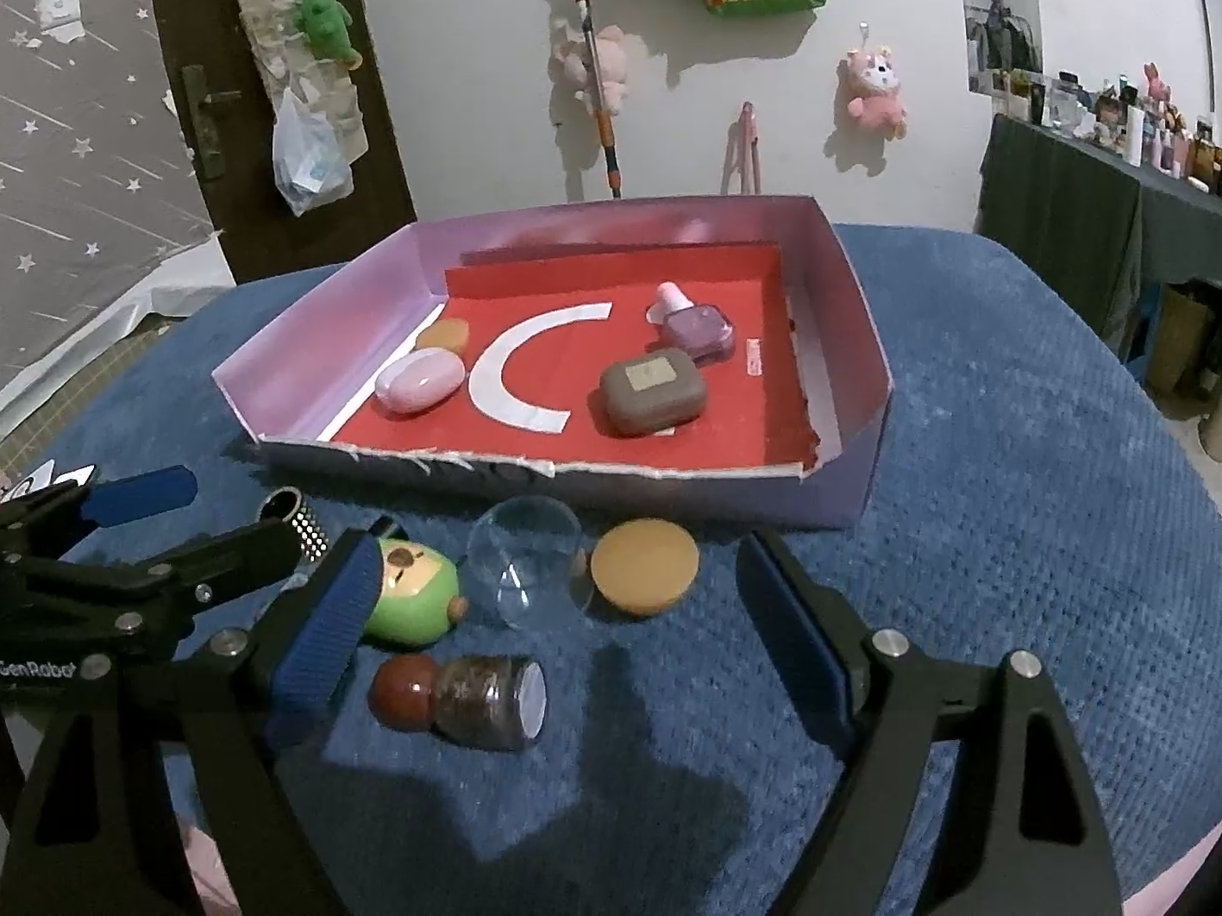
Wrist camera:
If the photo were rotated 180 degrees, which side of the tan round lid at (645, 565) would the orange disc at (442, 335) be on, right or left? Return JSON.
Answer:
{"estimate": "right"}
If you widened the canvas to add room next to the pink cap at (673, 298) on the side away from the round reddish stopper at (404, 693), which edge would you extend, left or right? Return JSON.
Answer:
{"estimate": "right"}
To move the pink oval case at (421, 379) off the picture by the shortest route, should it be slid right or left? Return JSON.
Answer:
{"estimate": "left"}
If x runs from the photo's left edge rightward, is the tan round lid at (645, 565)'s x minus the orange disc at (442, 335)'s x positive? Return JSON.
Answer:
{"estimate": "yes"}
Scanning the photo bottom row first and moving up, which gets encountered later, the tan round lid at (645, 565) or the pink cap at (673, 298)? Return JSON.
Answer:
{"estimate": "the pink cap"}
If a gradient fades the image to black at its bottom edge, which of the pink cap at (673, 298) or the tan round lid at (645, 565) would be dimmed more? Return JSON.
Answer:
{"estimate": "the tan round lid"}
